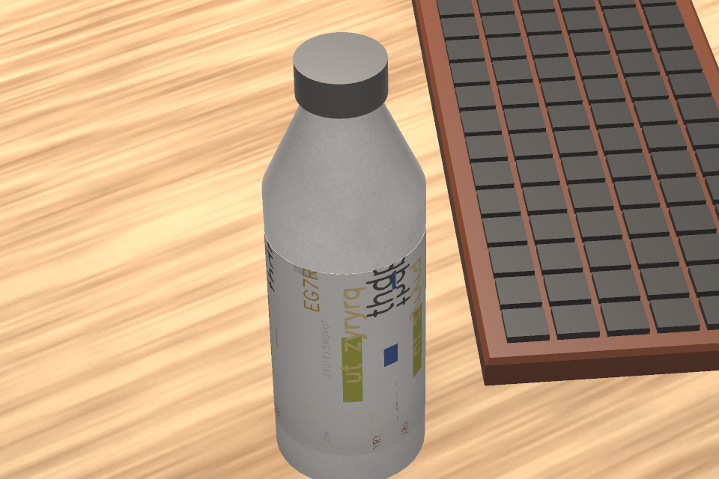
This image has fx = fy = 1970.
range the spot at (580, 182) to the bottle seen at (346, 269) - 202 mm
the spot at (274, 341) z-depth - 680 mm
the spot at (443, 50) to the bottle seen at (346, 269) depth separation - 257 mm
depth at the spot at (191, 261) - 801 mm
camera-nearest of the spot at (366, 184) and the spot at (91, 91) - the spot at (366, 184)
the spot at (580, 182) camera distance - 813 mm
